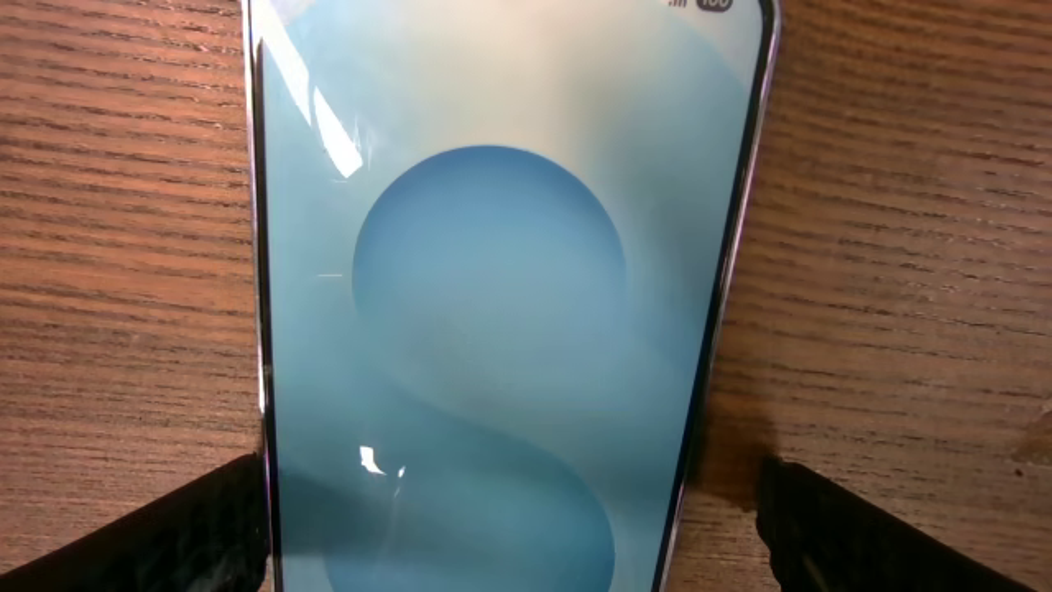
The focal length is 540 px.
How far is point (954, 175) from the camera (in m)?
0.08
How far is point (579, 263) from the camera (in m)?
0.08
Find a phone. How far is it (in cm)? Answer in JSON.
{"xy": [502, 142], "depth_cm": 7.9}
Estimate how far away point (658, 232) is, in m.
0.08
